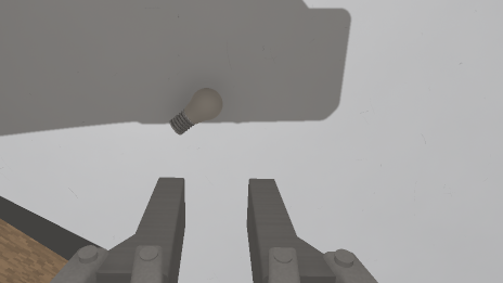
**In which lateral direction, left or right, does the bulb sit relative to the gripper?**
left

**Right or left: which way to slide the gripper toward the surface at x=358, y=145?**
right

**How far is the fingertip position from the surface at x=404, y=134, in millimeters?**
169

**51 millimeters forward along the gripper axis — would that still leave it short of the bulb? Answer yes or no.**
Yes.

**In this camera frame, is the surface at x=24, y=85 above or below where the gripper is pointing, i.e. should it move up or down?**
up

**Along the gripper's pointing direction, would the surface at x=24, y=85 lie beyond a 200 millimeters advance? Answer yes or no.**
No.

